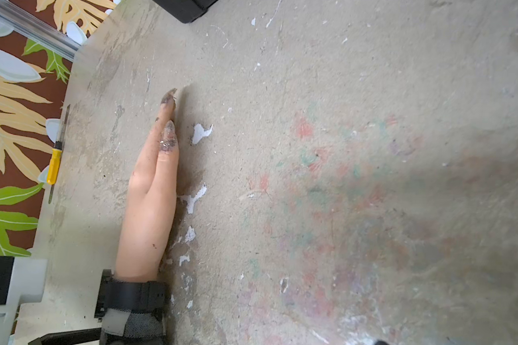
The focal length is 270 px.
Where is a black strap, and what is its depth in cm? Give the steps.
Position in the image: (129, 296)
Edges: (105, 293), (165, 298)
Size in pixels = √((165 − 105)² + (298 − 293)²) = 60 px
Physical size ≈ 5.0 cm
Distance = focal length × physical size ÷ size in pixels = 270 × 5.0 ÷ 60 = 22.5 cm
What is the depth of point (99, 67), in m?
0.54
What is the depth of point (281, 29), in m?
0.23
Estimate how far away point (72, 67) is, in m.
0.69
